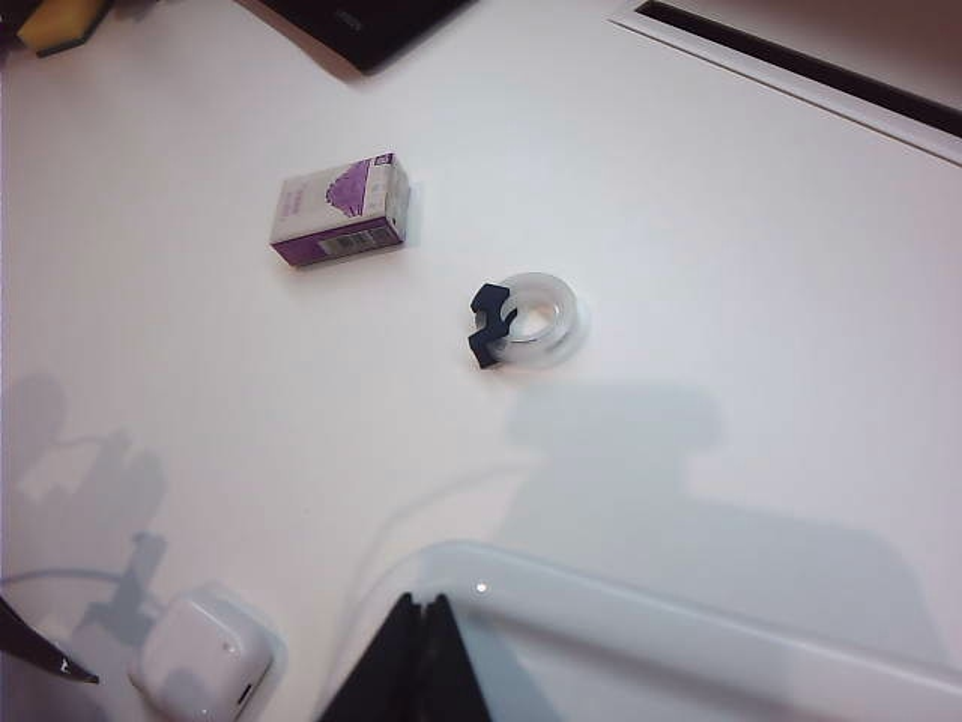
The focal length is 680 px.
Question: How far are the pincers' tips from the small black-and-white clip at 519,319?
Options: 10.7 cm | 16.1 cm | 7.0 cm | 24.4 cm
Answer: 24.4 cm

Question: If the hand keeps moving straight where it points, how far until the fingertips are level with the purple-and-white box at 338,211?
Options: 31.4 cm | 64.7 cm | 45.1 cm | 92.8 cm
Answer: 31.4 cm

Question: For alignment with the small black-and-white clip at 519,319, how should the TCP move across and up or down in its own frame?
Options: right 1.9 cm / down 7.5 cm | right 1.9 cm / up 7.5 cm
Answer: right 1.9 cm / down 7.5 cm

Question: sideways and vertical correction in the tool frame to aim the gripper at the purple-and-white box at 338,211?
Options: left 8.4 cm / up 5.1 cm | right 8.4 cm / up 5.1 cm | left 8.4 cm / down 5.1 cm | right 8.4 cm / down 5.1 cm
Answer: left 8.4 cm / down 5.1 cm

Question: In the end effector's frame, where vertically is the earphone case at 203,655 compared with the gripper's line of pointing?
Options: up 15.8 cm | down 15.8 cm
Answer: down 15.8 cm

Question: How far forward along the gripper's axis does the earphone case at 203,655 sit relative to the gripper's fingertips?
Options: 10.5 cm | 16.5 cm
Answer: 10.5 cm

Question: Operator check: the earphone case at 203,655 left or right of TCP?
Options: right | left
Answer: left

